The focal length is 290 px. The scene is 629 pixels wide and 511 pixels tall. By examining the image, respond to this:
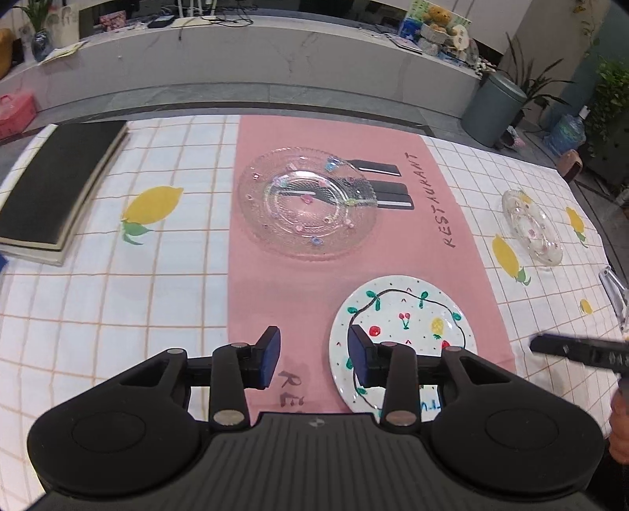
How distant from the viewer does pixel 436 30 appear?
105.4 centimetres

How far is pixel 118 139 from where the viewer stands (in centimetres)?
29.5

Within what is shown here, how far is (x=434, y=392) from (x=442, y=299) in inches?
3.63

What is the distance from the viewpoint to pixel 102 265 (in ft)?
0.746

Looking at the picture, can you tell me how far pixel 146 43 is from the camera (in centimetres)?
85.7

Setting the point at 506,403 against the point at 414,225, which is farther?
the point at 414,225

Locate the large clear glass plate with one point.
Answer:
(309,203)

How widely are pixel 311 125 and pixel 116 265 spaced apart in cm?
31.5

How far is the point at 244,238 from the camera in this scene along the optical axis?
0.274 m

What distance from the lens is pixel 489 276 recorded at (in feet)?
1.033

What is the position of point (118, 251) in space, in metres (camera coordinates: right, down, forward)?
(-0.191, -0.011, 0.238)

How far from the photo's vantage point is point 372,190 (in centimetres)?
33.5

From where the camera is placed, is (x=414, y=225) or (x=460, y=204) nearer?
(x=414, y=225)

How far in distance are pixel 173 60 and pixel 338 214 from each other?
1.272 metres

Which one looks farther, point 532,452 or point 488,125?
point 488,125

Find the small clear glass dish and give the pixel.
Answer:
[532,228]

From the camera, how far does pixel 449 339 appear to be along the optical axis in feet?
0.835

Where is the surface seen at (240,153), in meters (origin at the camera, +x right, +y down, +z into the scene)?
(-0.091, -0.133, 0.333)

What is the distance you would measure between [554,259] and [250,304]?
18.23 inches

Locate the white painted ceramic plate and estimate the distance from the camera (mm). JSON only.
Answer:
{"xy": [408, 315], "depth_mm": 261}
